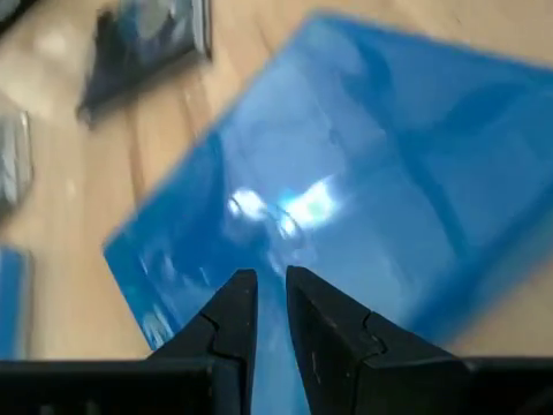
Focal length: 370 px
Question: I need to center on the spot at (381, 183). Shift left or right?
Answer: It's right for the spot at (381, 183).

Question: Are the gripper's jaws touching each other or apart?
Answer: Slightly apart

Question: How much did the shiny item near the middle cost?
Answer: The photo can't show what it cost.

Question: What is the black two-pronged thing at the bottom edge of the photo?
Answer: Gripper

